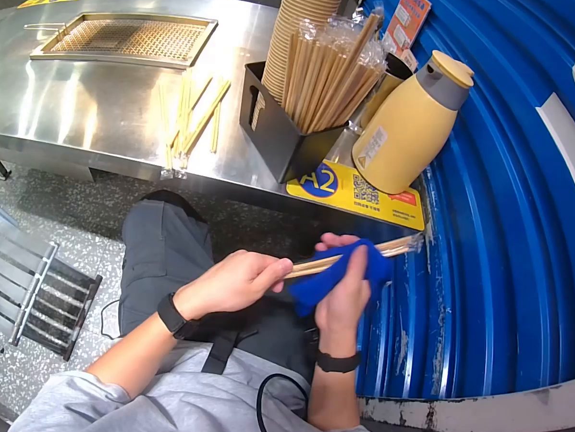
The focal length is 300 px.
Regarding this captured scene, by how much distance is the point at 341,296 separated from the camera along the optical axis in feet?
1.19

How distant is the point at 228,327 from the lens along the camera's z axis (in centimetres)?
51.1

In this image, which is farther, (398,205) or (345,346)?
(398,205)

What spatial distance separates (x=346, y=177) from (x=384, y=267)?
0.23 m

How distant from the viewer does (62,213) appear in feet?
3.29

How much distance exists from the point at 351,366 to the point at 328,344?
0.05 m

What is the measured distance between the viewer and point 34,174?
1026 millimetres

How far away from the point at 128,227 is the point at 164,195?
10.6 centimetres

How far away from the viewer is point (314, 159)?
513mm

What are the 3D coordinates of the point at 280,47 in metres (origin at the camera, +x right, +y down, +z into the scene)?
(0.000, -0.235, 0.368)

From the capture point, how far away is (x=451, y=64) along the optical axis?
0.38m

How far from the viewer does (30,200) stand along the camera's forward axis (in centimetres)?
96.0

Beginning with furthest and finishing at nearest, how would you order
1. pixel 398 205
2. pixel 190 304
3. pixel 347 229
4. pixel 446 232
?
pixel 347 229
pixel 398 205
pixel 446 232
pixel 190 304

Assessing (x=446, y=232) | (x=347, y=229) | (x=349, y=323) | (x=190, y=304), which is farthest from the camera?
(x=347, y=229)

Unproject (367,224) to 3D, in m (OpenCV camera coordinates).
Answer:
(0.248, 0.026, 0.885)

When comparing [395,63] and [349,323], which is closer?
[349,323]

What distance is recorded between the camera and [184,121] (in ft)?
1.65

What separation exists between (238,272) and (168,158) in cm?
24.9

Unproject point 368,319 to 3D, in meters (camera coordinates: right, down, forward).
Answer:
(0.214, 0.257, 0.698)

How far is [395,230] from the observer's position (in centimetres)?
73.7

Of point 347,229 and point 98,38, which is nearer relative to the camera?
point 98,38

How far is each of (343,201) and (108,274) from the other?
0.91m

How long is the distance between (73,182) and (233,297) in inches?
47.13
